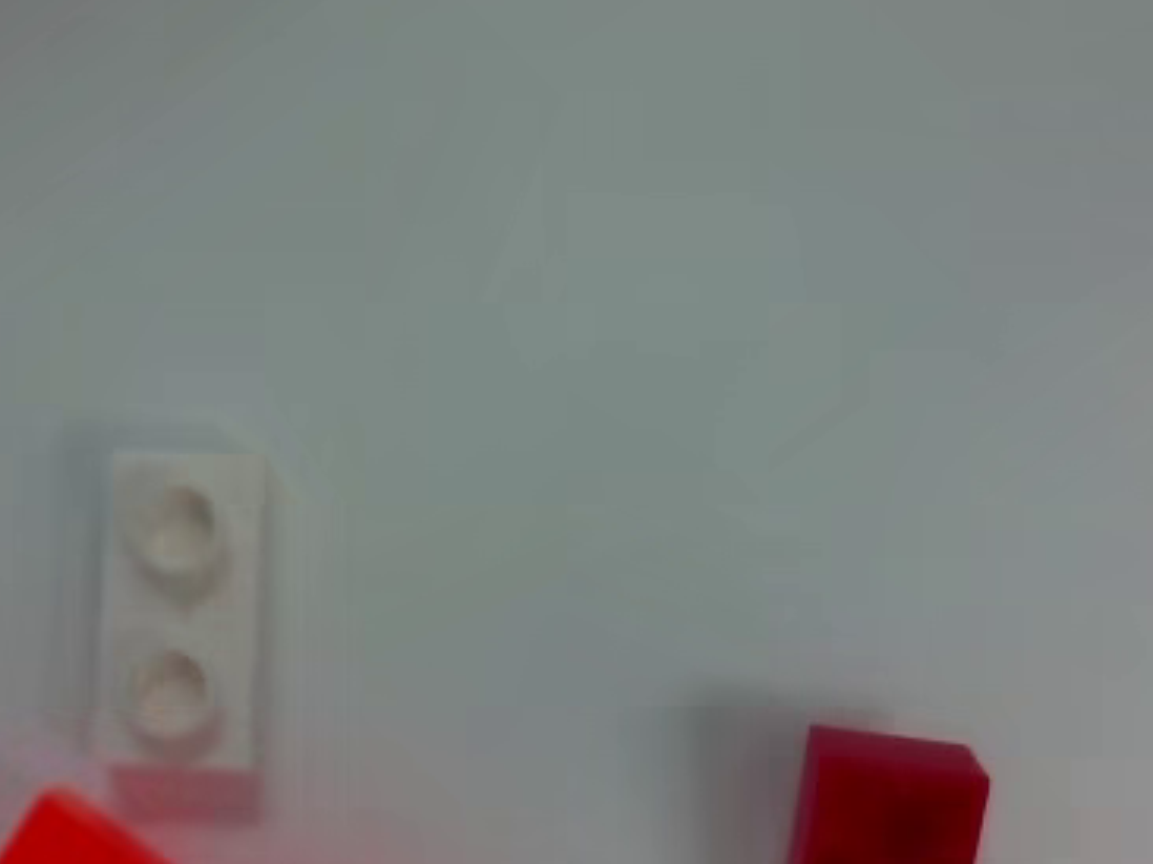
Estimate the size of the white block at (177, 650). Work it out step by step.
Actual span ≈ 3.6 cm
Endpoints: (173, 812), (184, 456)
Span in pixels = √((184 - 173)² + (812 - 456)²) = 356 px
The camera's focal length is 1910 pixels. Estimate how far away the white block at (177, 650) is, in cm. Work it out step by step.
Distance = focal length × actual span / span in pixels = 1910 × 3.6 / 356 = 19.3 cm
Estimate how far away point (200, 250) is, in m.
0.20
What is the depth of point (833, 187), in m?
0.19
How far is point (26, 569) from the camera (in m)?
0.20
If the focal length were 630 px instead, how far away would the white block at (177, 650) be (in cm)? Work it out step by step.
Distance = focal length × actual span / span in pixels = 630 × 3.6 / 356 = 6.4 cm
